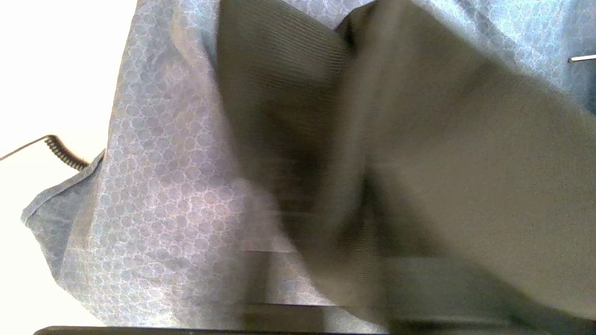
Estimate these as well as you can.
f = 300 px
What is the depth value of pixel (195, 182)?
13.9 cm

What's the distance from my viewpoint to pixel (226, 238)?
14.5 cm

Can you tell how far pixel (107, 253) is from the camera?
15.4 cm

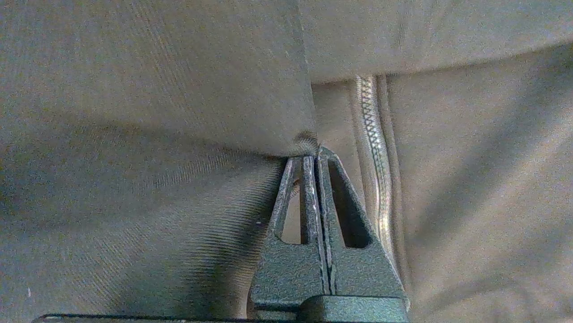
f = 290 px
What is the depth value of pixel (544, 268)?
21.7 cm

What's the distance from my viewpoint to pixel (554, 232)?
21.0 cm

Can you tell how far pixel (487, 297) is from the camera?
22.8 cm

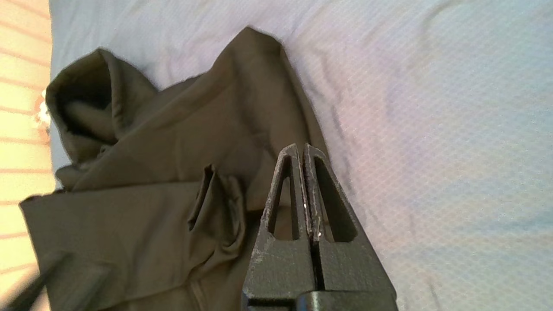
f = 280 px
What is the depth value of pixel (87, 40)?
59.0 cm

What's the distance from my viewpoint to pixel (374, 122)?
33.2 cm

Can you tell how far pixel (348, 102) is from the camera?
34.6 cm

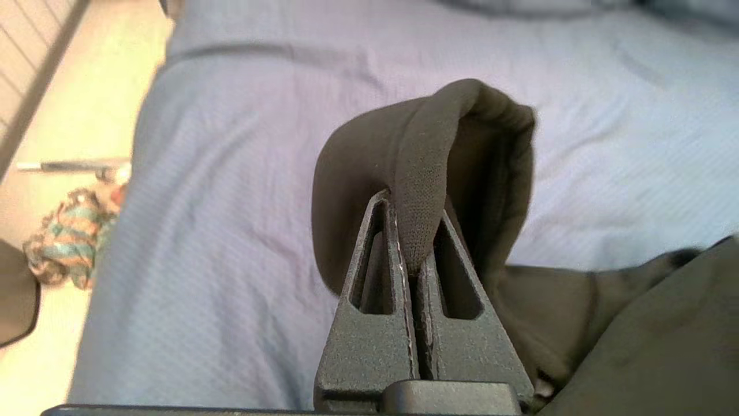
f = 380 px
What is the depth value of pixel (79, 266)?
100.9 cm

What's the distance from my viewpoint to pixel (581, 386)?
28.6 cm

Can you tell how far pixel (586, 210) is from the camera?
44.3 cm

